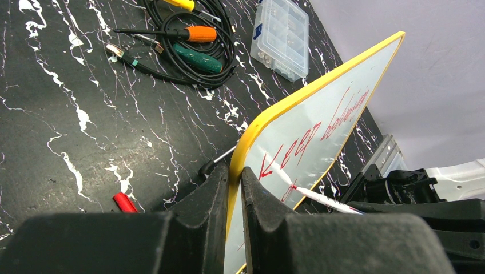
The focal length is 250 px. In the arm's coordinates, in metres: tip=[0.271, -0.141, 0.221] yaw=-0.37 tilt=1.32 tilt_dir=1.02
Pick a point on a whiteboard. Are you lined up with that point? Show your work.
Whiteboard: at (293, 138)
Going straight down, the gripper lands at: (234, 168)
Gap right in the picture ≈ 0.052 m
Gap up in the picture ≈ 0.032 m
Picture right, in the arm's axes = (cos(yaw), sin(yaw)) = (cos(-0.37), sin(-0.37)) = (0.932, -0.362)
Picture up, in the arm's axes = (-sin(yaw), cos(yaw)) = (0.362, 0.932)
Move = gap right × picture right + gap up × picture up = 0.052 × (0.932, -0.362) + 0.032 × (0.362, 0.932) = (0.060, 0.011) m
Target = tip + move = (0.271, -0.141) + (0.060, 0.011) = (0.331, -0.130) m
Distance to move = √(0.060² + 0.011²) = 0.061 m
Lined up (within 0.02 m)? 0.061 ≥ 0.02, so no
